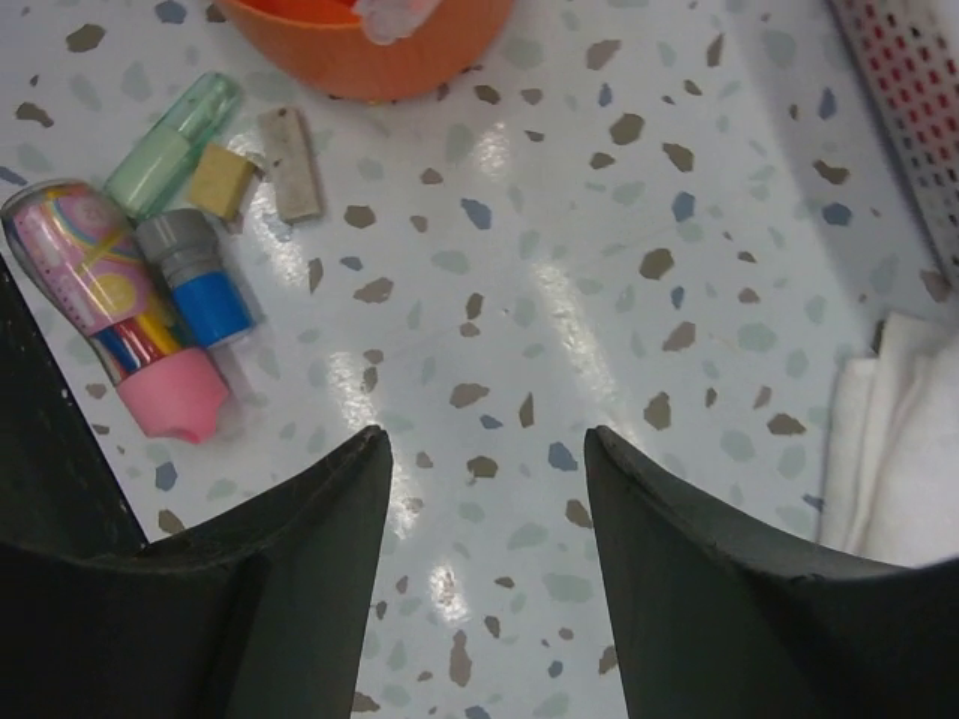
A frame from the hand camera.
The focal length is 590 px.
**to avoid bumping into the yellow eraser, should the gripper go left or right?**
Right.

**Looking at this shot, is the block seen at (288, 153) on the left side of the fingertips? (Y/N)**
Y.

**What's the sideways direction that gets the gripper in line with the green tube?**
Left.

